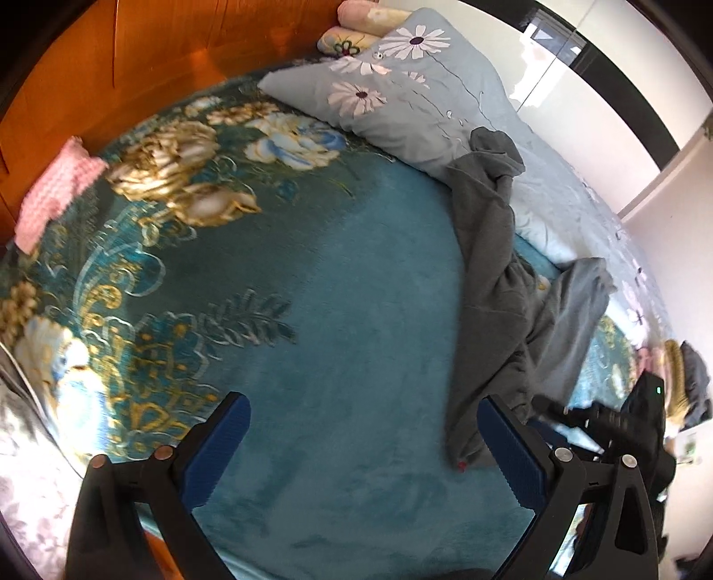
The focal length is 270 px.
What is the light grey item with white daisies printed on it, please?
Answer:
It looks like a piece of bedding, such as a blanket or pillow.
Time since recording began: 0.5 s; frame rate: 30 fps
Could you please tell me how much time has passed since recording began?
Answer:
It has been 0.5 s since recording began.
What's the depth to point x=388, y=440? [inches]
Answer:
Point x=388, y=440 sits about 9.8 in away.
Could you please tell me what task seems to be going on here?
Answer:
Handling or folding a grey garment
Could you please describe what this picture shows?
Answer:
A robotic gripper's two fingers reach over a teal, floral-patterned bed with a crumpled dark grey cloth lying on it, a grey daisy-print fabric behind it, and another black gripper visible at the right.
From the camera's point of view, which is nearer: point x=335, y=447 or point x=279, y=291?
Answer:
Point x=335, y=447 is the nearer one.
Could you check if the bed near x=312, y=290 is closer to the camera than 6 in?
Answer:
no
